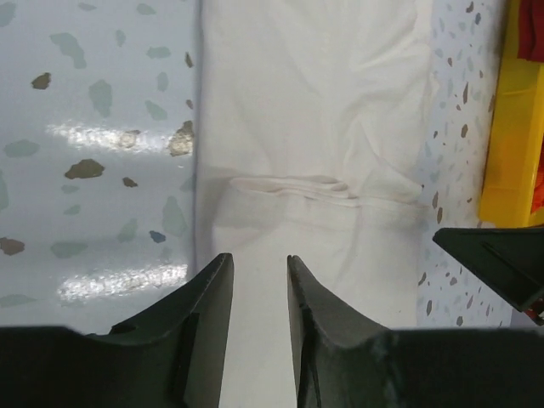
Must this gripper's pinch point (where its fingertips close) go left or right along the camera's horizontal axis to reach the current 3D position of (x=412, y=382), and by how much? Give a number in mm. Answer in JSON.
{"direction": "right", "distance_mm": 21}

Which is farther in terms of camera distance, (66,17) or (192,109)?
(192,109)

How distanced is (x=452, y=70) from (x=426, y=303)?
28.4 cm

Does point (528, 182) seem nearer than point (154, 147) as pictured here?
No

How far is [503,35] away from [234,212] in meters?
0.46

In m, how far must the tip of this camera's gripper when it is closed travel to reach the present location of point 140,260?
0.10

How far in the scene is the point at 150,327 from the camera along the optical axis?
7.2 cm

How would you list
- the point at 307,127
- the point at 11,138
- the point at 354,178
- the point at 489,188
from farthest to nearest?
the point at 489,188 → the point at 354,178 → the point at 307,127 → the point at 11,138

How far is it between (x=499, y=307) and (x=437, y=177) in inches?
12.98

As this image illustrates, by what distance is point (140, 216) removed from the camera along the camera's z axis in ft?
0.66

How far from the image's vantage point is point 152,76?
0.638ft

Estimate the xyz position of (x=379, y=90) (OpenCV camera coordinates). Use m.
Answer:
(0.096, -0.110, 0.312)

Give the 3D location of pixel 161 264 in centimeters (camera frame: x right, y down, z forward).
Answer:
(-7.5, 3.7, 21.2)

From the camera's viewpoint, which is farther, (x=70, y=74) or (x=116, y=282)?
(x=116, y=282)

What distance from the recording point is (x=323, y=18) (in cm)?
26.3

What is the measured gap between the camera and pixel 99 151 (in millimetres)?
183

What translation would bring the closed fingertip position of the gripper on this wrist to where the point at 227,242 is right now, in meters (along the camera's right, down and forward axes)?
(-0.028, 0.001, 0.090)

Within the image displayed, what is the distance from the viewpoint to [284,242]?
26.8cm

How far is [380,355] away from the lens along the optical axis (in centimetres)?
3.2

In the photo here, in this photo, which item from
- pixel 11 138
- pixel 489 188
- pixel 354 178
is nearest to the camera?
pixel 11 138

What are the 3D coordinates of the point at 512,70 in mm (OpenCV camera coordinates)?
(308, -179, 429)

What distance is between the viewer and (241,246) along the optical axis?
9.66 inches

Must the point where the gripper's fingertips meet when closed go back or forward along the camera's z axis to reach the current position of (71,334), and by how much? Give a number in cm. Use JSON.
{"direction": "back", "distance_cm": 11.3}

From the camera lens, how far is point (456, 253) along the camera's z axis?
27.4 cm

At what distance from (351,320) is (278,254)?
190mm

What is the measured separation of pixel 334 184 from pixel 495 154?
11.75 inches

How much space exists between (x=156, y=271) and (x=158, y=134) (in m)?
0.09
